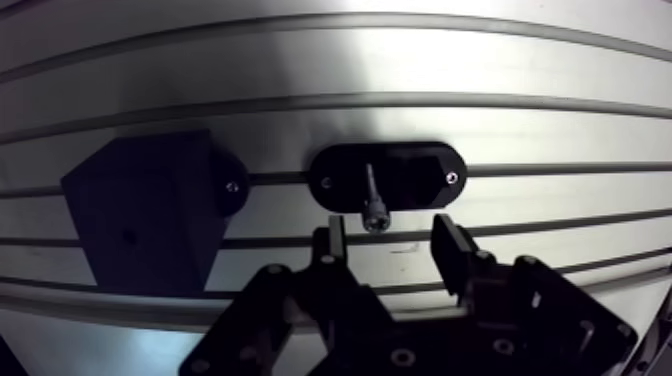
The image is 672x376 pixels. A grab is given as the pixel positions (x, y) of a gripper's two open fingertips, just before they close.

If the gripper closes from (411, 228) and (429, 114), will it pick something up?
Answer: Yes

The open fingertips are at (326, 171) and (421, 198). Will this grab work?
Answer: Yes

